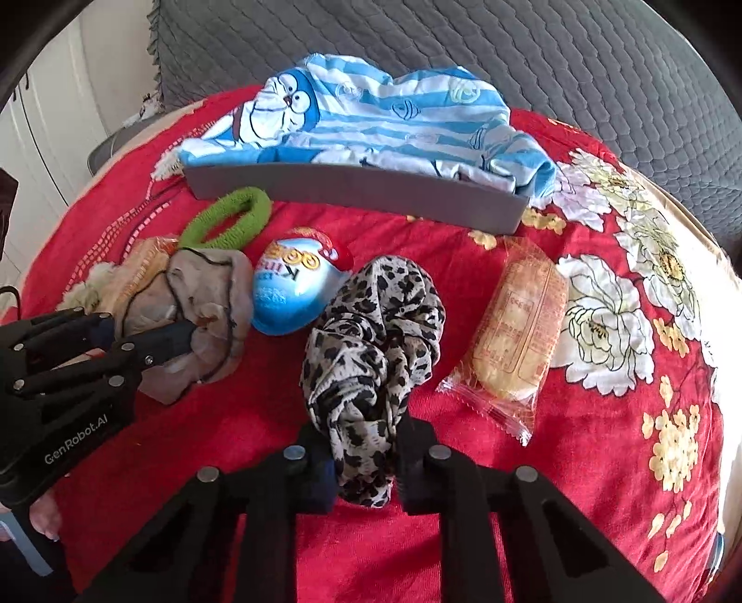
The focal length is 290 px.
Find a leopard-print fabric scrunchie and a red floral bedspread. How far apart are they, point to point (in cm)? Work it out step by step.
Leopard-print fabric scrunchie: at (372, 346), depth: about 10.0 cm
Red floral bedspread: at (598, 390), depth: about 12.0 cm
Gap across the image: about 13.4 cm
Depth gap = 12.0 - 10.0 = 2.0 cm
Straight-line distance = sqrt(gap across the image^2 + depth gap^2) = sqrt(13.4^2 + 2.0^2) = 13.5 cm
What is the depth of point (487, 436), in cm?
12.0
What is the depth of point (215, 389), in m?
0.13
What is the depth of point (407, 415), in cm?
9.9
